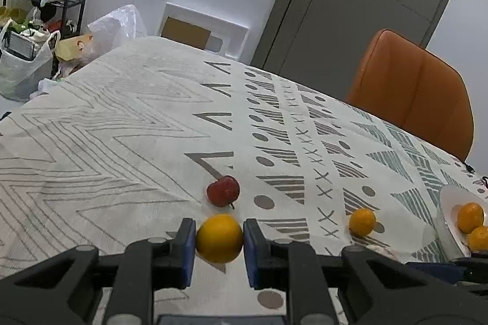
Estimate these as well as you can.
1. To touch the small orange fruit at <469, 219> and then the red fruit at <223, 191>, should the gripper travel to the left or right?
Left.
2. A lid slides in horizontally and hides the small orange fruit at <469, 219> only after hiding the red fruit at <223, 191>. From which side of the image does it enter: left or right?
Left.
